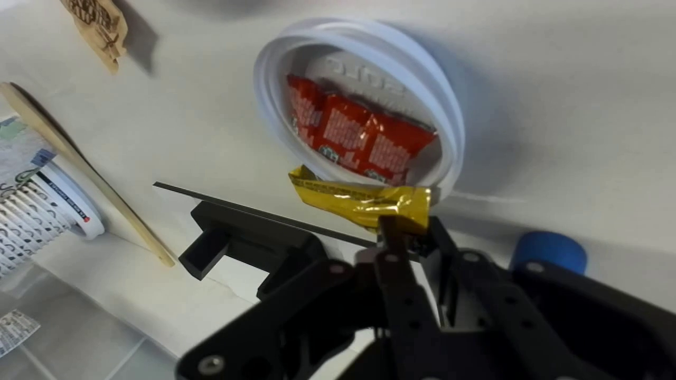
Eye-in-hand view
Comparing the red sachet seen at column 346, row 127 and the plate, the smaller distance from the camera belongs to the plate.
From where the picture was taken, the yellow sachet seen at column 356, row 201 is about 16.8 cm away.
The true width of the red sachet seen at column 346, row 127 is 2.3 cm.
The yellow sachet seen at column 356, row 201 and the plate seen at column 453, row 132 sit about 5.0 cm from each other.
